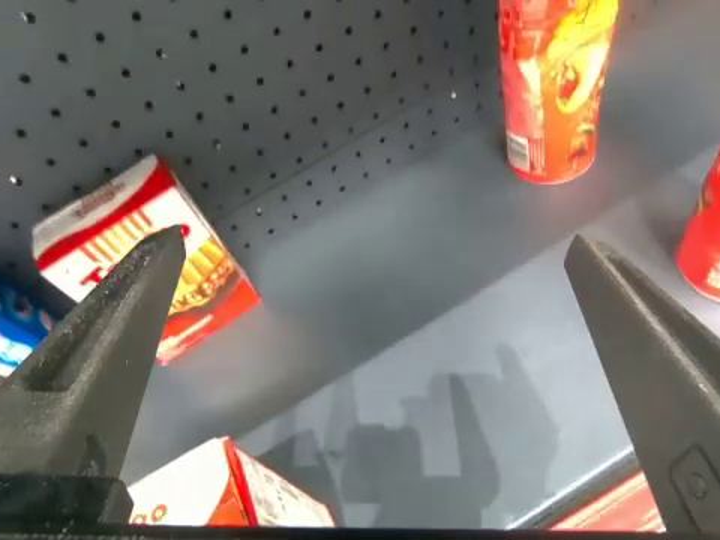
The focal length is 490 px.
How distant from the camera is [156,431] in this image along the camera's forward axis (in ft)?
1.12

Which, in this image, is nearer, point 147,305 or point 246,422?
point 147,305

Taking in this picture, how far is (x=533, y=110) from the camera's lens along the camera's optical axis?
347 mm

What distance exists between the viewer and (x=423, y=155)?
44.2 centimetres

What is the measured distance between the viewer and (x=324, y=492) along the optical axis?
29.4 centimetres

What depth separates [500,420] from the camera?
0.981 feet

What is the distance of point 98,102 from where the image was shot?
0.28 metres

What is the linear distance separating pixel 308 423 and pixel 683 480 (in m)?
0.26

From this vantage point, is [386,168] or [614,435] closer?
[614,435]

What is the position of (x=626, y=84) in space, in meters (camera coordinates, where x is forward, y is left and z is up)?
(0.455, -0.238, 0.166)

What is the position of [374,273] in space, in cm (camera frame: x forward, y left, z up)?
(38.8, -1.2, -0.3)

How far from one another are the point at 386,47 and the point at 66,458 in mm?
353

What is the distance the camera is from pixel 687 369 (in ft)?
0.28

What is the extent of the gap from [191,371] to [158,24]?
0.23 meters

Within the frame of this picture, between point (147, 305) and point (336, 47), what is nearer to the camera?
point (147, 305)

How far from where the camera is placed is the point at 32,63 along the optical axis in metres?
0.26

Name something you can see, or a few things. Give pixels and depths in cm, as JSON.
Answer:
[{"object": "back wafer box", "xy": [216, 285], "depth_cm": 34.8}]

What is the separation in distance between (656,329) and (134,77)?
0.30 meters
